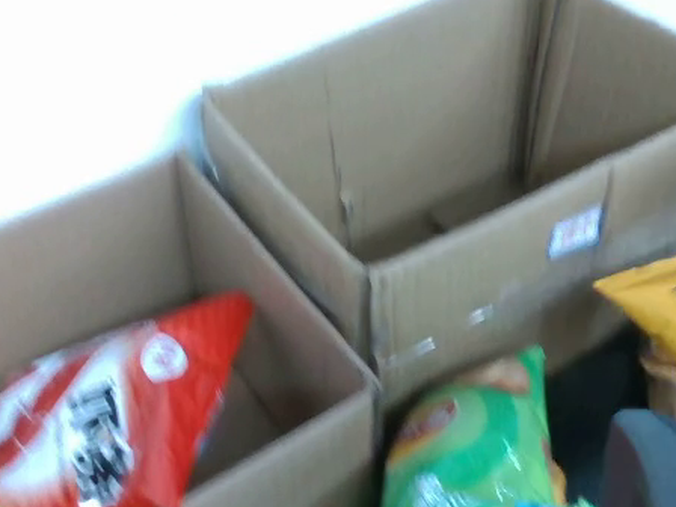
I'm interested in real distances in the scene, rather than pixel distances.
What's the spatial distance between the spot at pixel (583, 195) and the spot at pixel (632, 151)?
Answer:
around 1.5 in
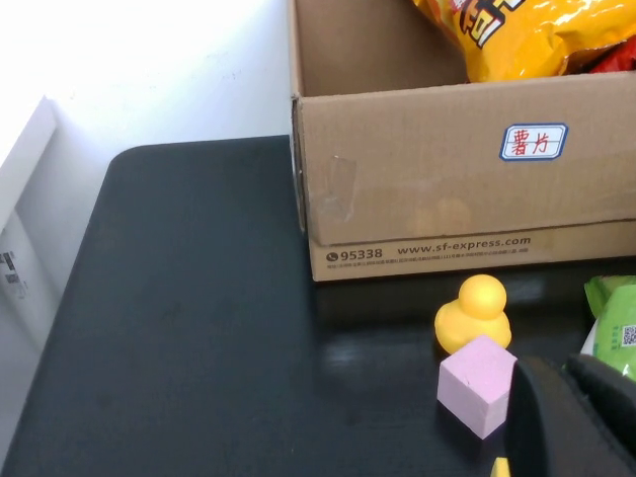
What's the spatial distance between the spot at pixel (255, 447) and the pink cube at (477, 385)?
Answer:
around 5.0 in
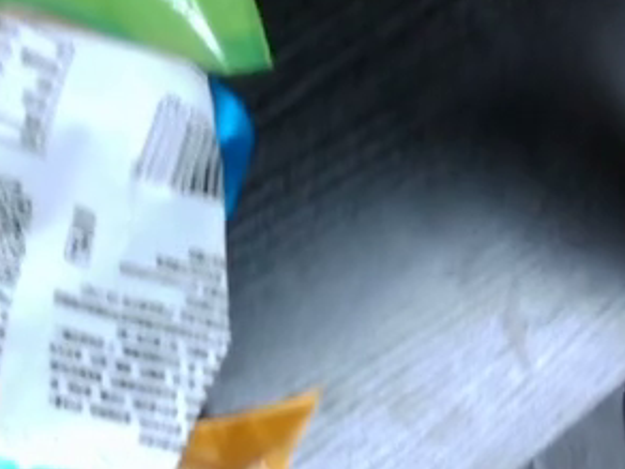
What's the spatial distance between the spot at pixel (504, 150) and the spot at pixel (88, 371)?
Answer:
around 6.9 in
